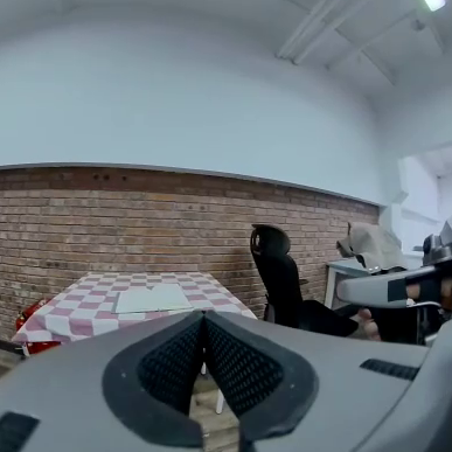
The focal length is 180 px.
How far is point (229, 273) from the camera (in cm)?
125.5
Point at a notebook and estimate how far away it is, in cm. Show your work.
Location: (165, 297)
Edge pixels: (118, 301), (185, 295)
Size in pixels = √((185 − 118)² + (301 − 295)²) = 67 px
Real size ≈ 28.6 cm
Distance = focal length × real size ÷ size in pixels = 180 × 28.6 ÷ 67 = 76.8 cm
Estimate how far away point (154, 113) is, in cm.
99.9
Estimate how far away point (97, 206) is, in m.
1.037
